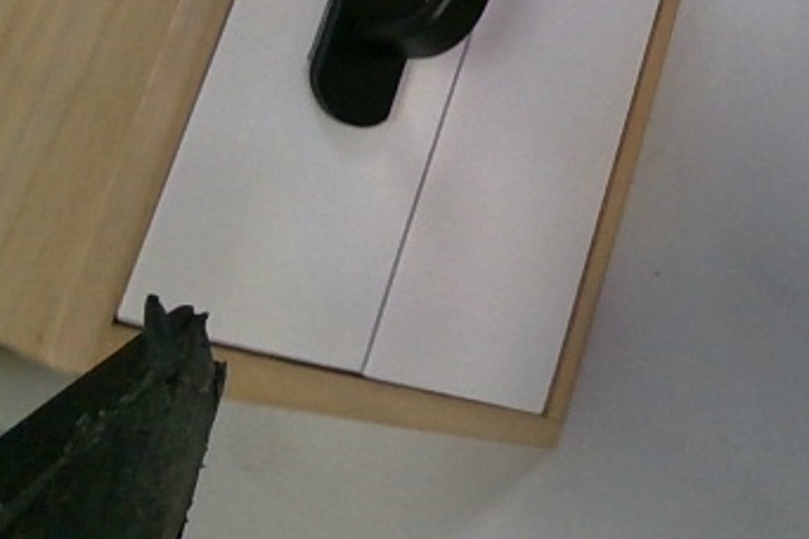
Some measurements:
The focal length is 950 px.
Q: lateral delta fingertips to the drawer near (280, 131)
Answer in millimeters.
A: Looks like 64 mm to the left.
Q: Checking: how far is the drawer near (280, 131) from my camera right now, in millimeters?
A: The camera is 232 mm from the drawer near (280, 131).
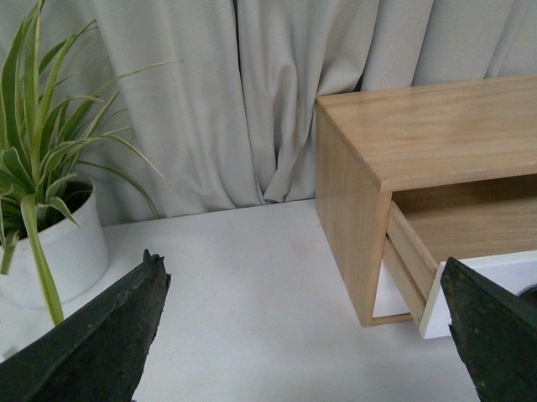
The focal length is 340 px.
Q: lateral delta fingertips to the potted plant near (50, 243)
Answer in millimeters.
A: Looks like 276 mm to the left.
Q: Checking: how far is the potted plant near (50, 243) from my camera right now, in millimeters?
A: The camera is 406 mm from the potted plant near (50, 243).
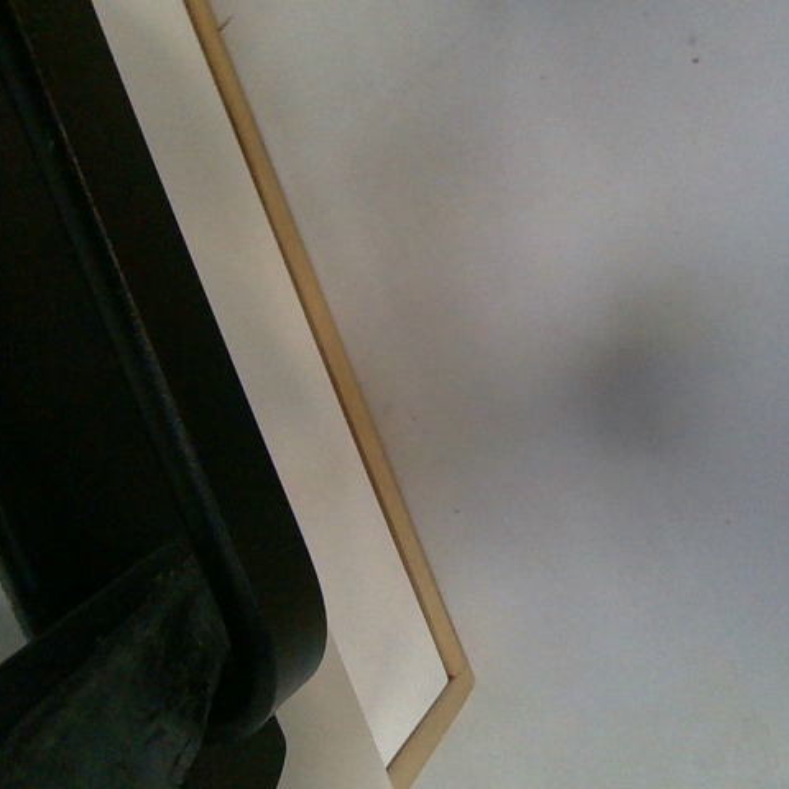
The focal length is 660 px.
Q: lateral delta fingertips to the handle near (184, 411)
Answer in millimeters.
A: Looks like 45 mm to the left.
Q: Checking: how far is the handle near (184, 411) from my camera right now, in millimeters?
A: The camera is 82 mm from the handle near (184, 411).
